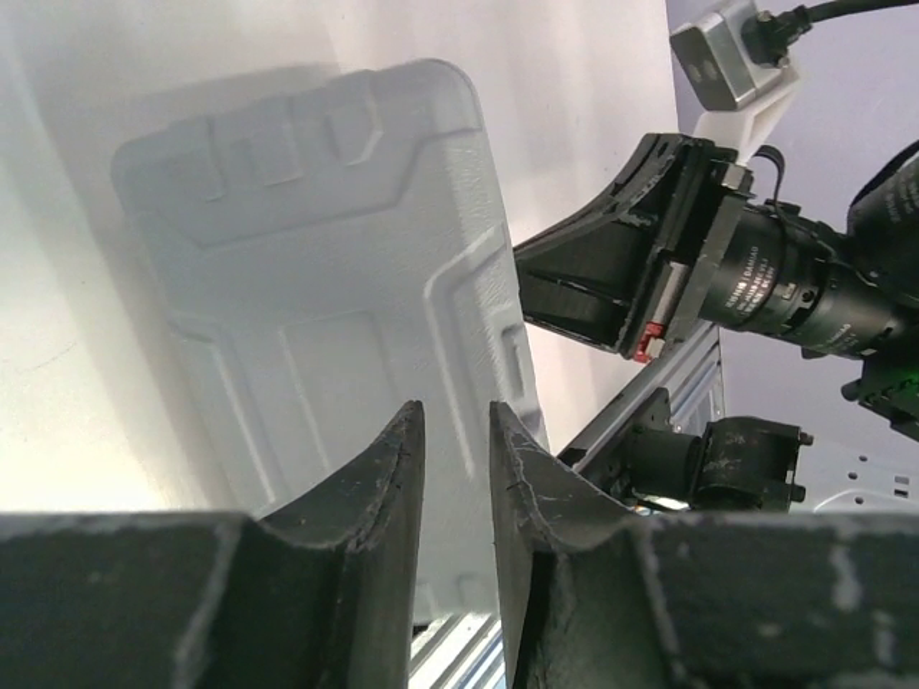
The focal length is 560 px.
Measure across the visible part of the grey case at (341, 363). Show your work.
True span ≈ 12.2 cm
Edge pixels: (198, 404), (520, 313)
Apparent span = √((520 - 198)² + (404 - 313)²) = 335 px
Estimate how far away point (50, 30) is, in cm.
19.0
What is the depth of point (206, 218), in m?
0.184
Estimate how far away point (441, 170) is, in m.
0.172
